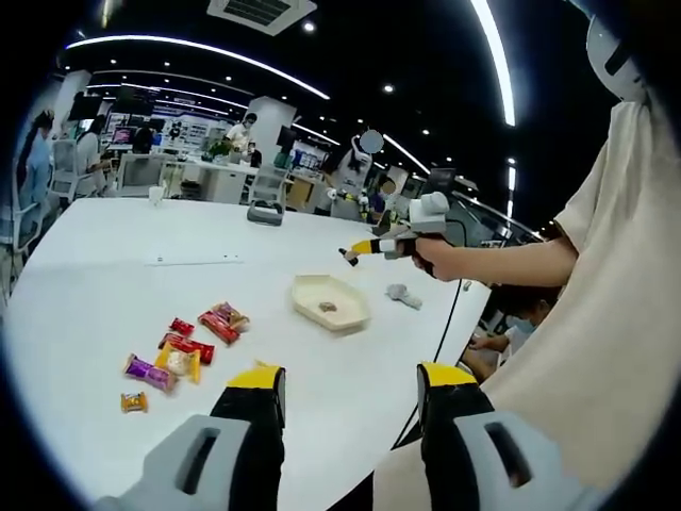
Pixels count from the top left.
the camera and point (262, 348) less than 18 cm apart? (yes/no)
No

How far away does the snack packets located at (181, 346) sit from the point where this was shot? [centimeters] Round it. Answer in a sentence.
Relative to the camera, the snack packets located at (181, 346) sits at a depth of 25 cm.

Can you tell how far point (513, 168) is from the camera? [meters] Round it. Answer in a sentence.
In this image, the depth of point (513, 168) is roughly 3.12 m.

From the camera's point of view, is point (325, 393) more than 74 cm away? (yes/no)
No

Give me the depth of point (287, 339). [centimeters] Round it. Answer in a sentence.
Along the camera's viewing axis, point (287, 339) is 40 cm out.

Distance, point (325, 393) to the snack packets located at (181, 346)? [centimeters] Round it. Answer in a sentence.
The segment joining point (325, 393) and the snack packets located at (181, 346) has a length of 24 cm.

